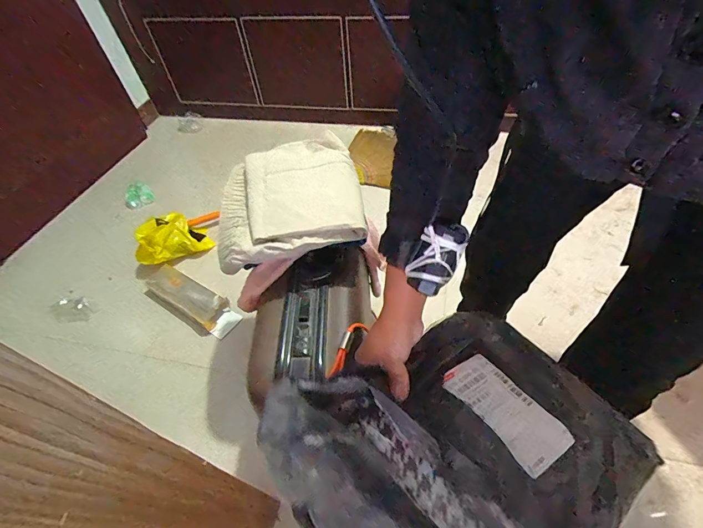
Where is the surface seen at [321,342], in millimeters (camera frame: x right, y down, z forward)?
(-46, 121, 553)

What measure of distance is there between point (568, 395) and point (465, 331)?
130mm

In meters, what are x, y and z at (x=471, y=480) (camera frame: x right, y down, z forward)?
(0.104, 0.188, 0.313)

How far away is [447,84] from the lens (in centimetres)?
32.0

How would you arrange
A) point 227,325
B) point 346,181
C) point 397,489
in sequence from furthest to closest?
point 227,325 → point 346,181 → point 397,489

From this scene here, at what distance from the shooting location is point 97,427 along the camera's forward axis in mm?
275

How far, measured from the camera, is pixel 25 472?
226 mm

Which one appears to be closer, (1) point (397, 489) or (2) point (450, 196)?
(1) point (397, 489)

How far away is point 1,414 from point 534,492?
0.395 m

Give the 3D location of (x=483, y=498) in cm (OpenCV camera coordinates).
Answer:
(11.1, 19.7, 30.3)

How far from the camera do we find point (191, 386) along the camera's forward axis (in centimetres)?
99.4

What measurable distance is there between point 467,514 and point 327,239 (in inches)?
14.90

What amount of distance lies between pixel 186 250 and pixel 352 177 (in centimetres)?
81.5

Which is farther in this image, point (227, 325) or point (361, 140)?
point (361, 140)

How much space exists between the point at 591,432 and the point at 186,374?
0.944 meters

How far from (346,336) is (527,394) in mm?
251

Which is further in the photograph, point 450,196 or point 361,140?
point 361,140

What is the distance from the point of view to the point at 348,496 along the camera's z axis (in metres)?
0.293

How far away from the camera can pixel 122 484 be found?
0.308m

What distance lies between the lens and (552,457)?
1.128ft

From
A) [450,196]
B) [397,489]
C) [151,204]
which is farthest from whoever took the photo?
[151,204]

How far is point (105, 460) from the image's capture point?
0.284 metres

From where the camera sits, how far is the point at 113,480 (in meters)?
0.296
